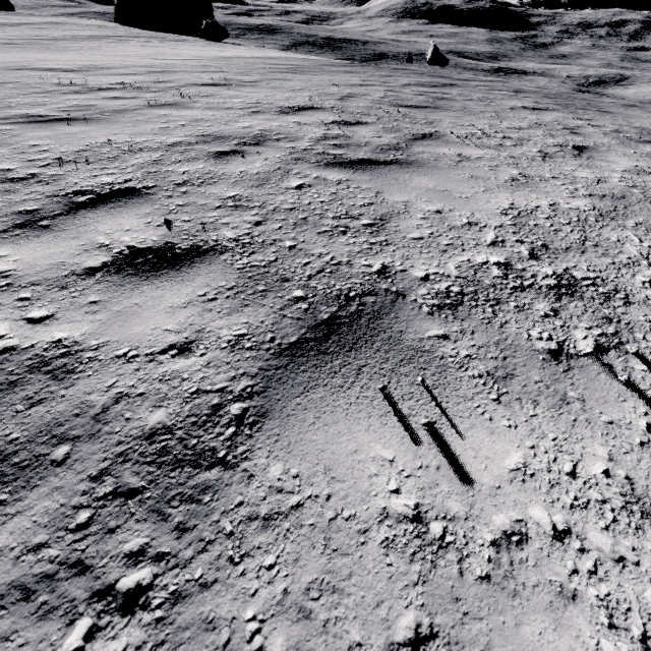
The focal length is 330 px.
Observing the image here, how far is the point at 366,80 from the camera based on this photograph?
30.7 feet

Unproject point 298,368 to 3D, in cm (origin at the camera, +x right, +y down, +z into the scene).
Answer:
(-11, 18, 134)

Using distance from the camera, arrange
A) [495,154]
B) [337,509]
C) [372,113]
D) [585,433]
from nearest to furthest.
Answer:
1. [337,509]
2. [585,433]
3. [495,154]
4. [372,113]

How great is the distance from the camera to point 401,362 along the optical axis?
1.39 meters

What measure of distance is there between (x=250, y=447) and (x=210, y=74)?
33.4ft

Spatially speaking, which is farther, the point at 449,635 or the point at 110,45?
the point at 110,45

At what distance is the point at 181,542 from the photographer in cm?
88

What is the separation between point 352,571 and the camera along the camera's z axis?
2.78 feet

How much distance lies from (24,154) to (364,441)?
4253mm

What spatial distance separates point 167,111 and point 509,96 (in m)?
9.15

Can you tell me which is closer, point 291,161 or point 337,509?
point 337,509

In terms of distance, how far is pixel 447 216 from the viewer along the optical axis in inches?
97.7

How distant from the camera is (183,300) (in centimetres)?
162

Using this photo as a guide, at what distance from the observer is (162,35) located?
28.3 meters

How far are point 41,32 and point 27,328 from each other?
36531mm

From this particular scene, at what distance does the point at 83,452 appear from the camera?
1.05 metres

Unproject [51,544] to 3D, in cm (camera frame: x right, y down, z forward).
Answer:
(-73, 58, 86)

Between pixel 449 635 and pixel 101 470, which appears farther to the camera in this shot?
pixel 101 470

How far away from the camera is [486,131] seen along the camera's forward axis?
199 inches

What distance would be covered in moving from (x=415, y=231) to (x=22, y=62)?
1296cm

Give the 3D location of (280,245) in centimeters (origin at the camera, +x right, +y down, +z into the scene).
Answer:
(-28, -50, 205)

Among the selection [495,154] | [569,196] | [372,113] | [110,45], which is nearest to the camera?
[569,196]

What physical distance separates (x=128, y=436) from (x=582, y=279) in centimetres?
243
